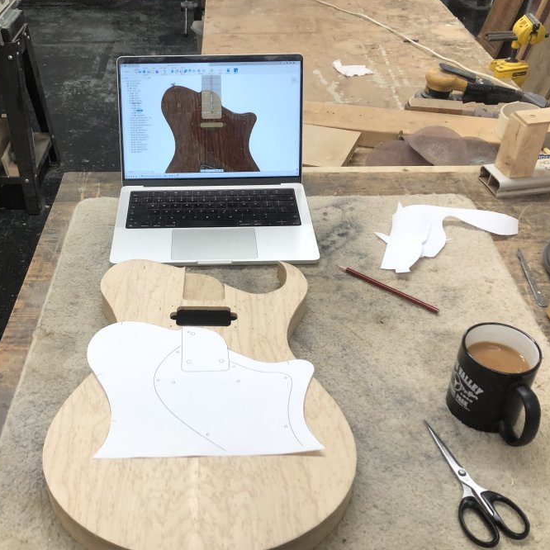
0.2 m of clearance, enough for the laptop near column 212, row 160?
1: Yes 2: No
2
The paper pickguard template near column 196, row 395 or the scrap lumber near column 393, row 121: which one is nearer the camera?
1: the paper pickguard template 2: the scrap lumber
1
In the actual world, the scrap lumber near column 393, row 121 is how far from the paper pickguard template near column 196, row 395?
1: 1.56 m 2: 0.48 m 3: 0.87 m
3
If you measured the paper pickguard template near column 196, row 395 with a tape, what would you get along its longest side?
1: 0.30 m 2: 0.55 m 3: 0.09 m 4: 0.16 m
1
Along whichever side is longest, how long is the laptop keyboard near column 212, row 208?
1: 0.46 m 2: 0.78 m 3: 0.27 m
3
